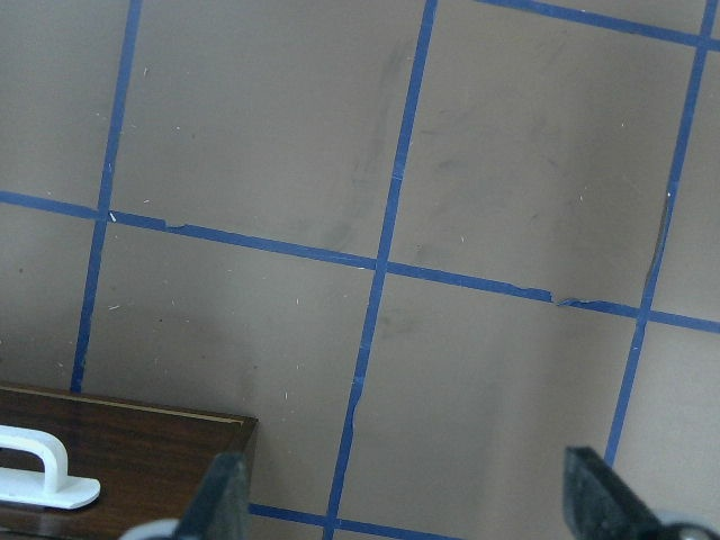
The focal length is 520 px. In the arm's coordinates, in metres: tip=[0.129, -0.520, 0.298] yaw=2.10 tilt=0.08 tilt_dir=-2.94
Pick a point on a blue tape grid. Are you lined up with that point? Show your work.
Blue tape grid: at (644, 314)
Where the gripper would land: (370, 329)
Offset right in the image: about 0.244 m
Offset up in the image: about 0.008 m
Image right, in the arm's axes = (cos(yaw), sin(yaw)) = (cos(2.10), sin(2.10)) = (-0.505, 0.863)
Image up, in the arm's axes = (-sin(yaw), cos(yaw)) = (-0.863, -0.505)
Move = offset right * image right + offset up * image up = 0.244 * (-0.505, 0.863) + 0.008 * (-0.863, -0.505) = (-0.130, 0.207) m
Target = tip + move = (0.129, -0.520) + (-0.130, 0.207) = (-0.001, -0.313) m
Length of the move = sqrt((-0.130)^2 + 0.207^2) = 0.244 m
Lined up (within 0.02 m)? 0.244 >= 0.02, so no
